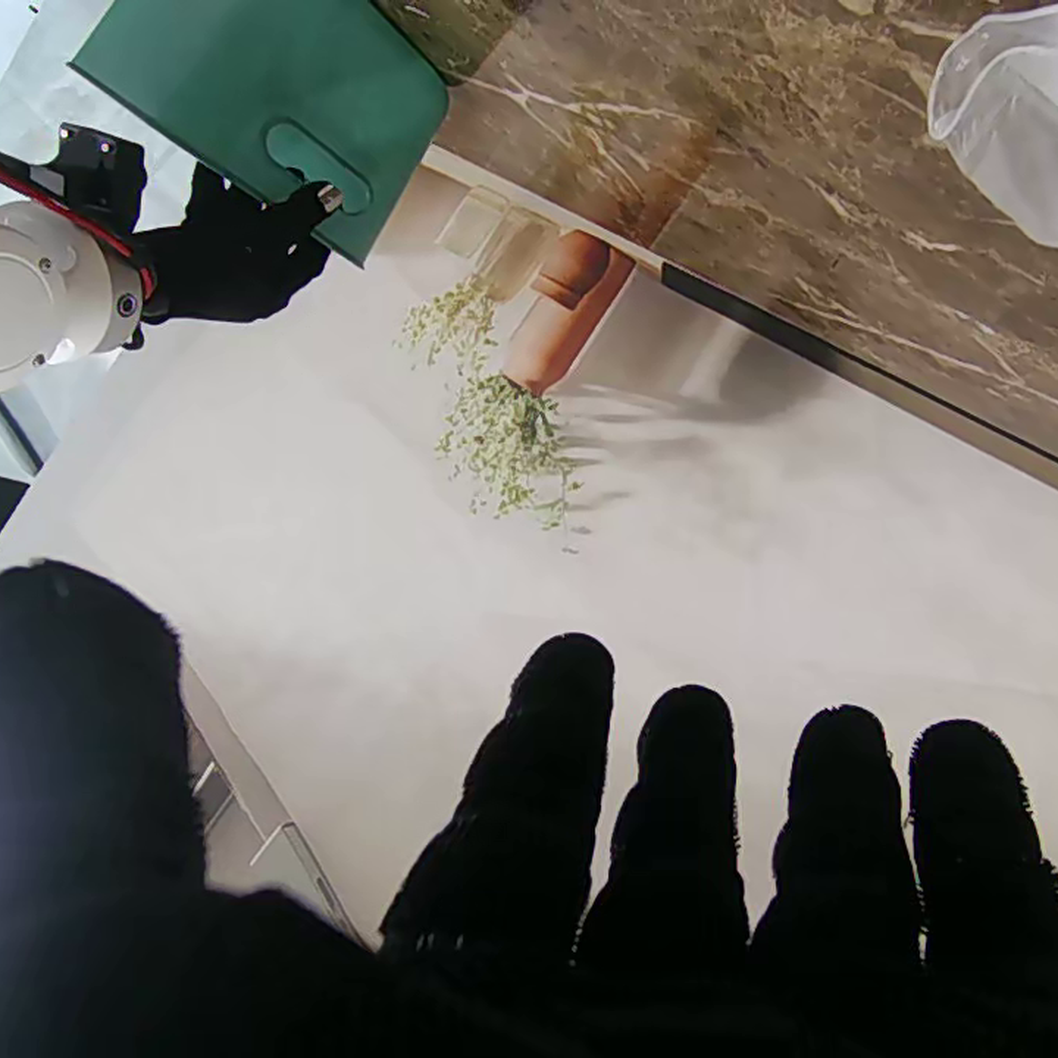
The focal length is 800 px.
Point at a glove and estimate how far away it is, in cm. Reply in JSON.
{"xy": [241, 254], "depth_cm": 49.4}
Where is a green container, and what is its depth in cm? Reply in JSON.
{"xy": [287, 85], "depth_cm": 50.3}
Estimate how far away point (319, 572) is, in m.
0.838
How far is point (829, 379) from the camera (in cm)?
64.4
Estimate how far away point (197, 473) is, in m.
0.970
